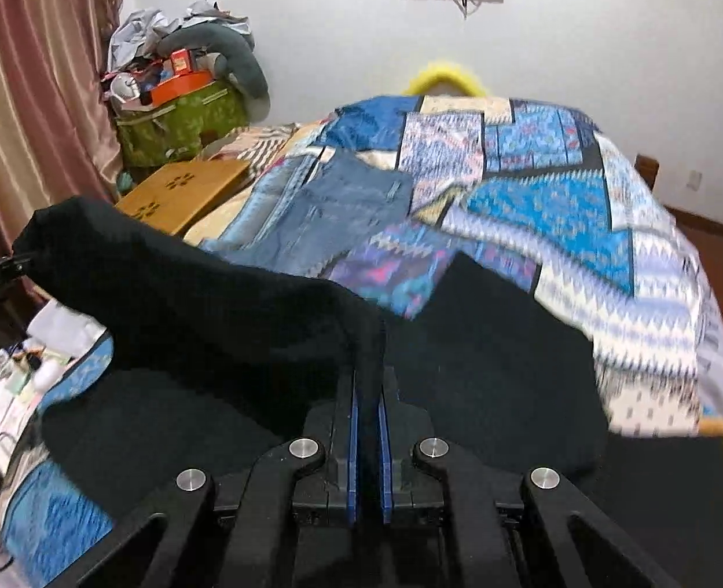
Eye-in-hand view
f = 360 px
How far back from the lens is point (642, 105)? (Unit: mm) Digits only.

1000

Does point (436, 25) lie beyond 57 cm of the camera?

yes

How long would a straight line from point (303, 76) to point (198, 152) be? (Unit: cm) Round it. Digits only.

60

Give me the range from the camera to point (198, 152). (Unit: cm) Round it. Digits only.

138

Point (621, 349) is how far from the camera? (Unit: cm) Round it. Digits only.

31

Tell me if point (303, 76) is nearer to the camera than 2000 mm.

yes

